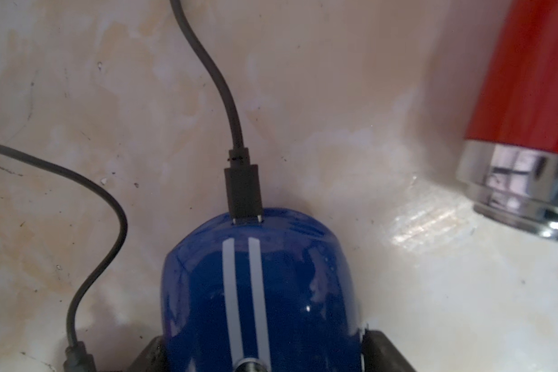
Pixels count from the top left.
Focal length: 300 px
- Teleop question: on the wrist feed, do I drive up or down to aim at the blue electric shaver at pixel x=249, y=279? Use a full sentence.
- Going by the hand-eye camera, the hand must shift toward the blue electric shaver at pixel x=249, y=279 up.
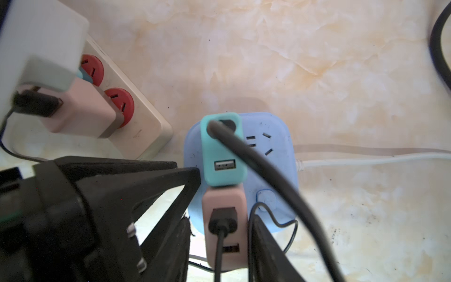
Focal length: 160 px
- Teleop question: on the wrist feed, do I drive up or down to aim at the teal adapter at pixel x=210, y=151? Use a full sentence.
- Going by the hand-eye camera, the hand must shift toward the teal adapter at pixel x=210, y=151 up.
